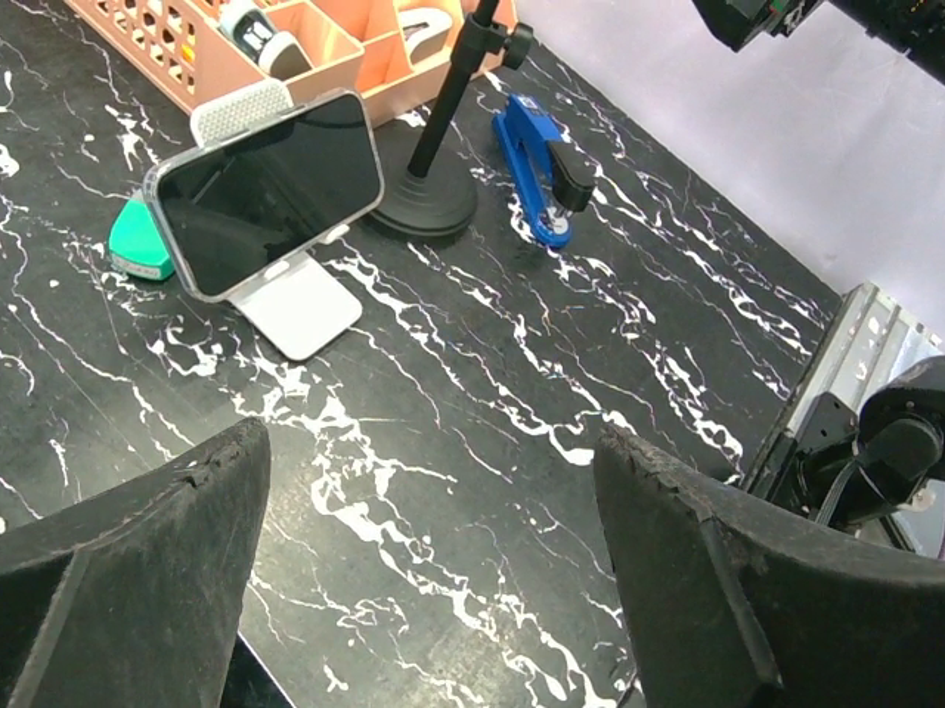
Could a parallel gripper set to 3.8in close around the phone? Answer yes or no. yes
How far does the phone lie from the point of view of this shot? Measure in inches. Seen from the camera, the phone lies at a depth of 13.7in.
